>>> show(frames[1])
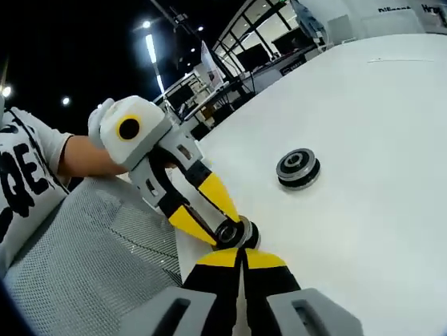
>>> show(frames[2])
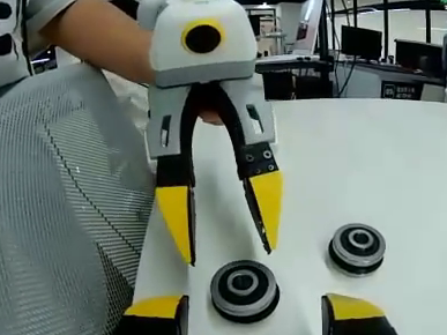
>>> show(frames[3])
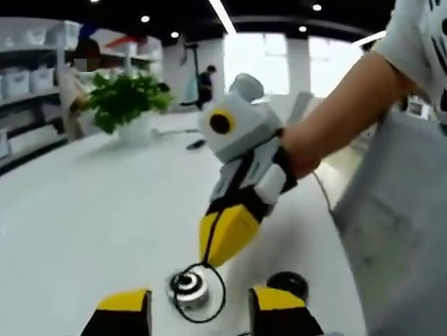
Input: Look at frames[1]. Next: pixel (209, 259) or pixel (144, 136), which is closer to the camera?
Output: Looks like pixel (209, 259).
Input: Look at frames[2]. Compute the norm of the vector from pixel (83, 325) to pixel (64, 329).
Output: Close to 0.019 metres.
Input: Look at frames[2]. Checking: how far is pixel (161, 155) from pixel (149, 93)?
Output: About 0.057 metres, straight-line.
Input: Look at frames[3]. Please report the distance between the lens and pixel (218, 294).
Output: Around 0.181 metres.
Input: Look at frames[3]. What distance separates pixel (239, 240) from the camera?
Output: 0.154 metres.
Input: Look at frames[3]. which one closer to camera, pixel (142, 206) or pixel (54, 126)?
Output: Closer: pixel (142, 206)
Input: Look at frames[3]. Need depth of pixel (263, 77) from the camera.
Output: The camera is 4.454 metres from pixel (263, 77).
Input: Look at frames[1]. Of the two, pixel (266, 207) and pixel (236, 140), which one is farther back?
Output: Pixel (236, 140), I'd say.
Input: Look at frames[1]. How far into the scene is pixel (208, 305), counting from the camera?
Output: Depth: 0.046 metres.
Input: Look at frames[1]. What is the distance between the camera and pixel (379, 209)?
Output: Roughly 0.075 metres.
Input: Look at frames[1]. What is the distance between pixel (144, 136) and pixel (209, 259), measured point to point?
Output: Looks like 0.110 metres.
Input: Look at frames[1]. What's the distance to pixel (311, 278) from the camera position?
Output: 0.079 metres, roughly.
